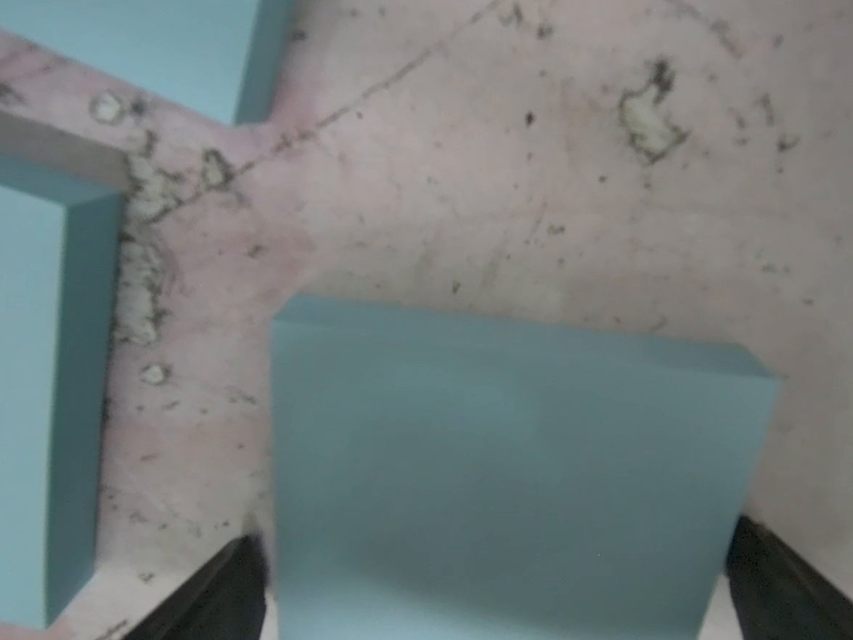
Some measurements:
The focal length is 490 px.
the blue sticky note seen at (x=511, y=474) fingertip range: 2.8 centimetres.
